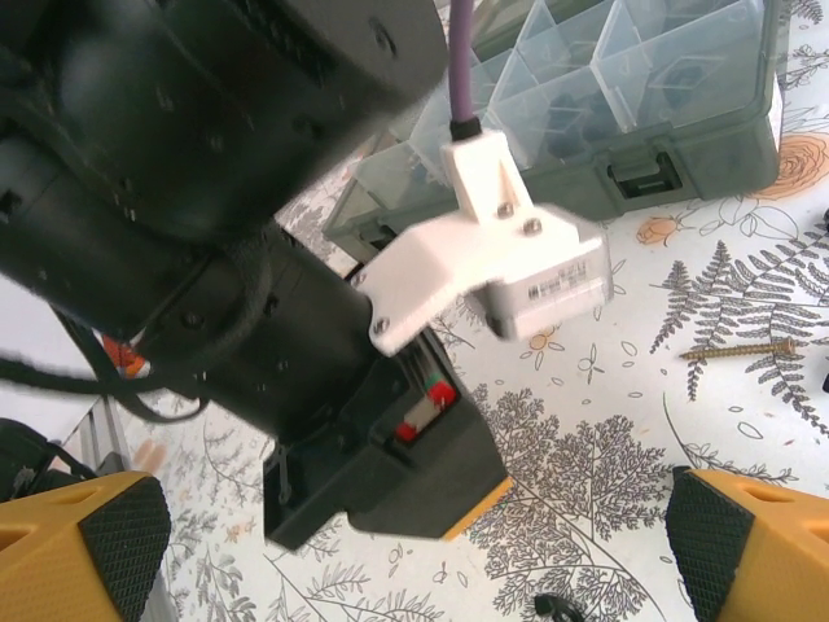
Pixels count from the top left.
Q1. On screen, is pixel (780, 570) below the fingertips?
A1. Yes.

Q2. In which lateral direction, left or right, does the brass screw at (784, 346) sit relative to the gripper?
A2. Right.

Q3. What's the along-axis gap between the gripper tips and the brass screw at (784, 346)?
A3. 3.5in.

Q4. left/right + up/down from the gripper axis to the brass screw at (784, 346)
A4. 5.2in right, 0.8in down.

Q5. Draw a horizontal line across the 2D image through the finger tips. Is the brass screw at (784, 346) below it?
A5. No.

